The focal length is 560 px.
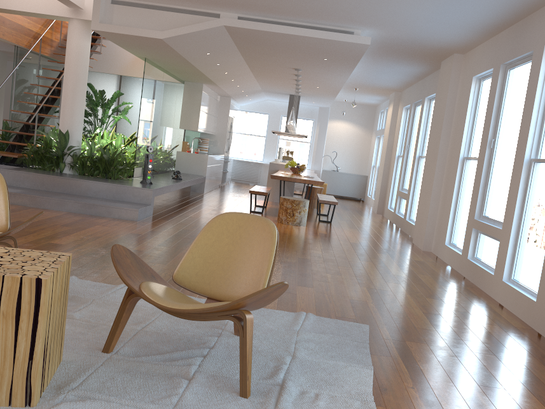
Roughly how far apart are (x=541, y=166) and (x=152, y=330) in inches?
140

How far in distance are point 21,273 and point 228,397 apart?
1.02 meters

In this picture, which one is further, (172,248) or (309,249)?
(309,249)

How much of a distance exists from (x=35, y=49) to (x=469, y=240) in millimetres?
8171

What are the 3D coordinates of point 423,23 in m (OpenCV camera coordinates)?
(1.67, -2.00, 6.24)

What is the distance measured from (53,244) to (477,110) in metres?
5.11

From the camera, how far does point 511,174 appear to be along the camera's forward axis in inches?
207

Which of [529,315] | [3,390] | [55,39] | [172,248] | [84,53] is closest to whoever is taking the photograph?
[3,390]

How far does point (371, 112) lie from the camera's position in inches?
636

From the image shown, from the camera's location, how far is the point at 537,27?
5147 millimetres

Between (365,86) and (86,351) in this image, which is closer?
(86,351)

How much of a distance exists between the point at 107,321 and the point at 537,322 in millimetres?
3191

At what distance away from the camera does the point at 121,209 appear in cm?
710

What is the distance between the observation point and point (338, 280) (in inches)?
205

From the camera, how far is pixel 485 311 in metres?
4.71

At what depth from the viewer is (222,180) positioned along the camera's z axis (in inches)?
579

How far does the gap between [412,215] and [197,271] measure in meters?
7.22

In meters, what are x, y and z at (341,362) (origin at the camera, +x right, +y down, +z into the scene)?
(0.38, 0.86, 3.07)

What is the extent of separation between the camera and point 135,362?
271 centimetres

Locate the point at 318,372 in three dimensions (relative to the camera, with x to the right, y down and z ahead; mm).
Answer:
(238, 874, 2916)

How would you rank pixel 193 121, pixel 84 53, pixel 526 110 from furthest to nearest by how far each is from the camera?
pixel 193 121 → pixel 84 53 → pixel 526 110

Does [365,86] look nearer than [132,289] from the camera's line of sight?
No

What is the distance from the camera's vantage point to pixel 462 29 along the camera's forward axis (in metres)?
6.25
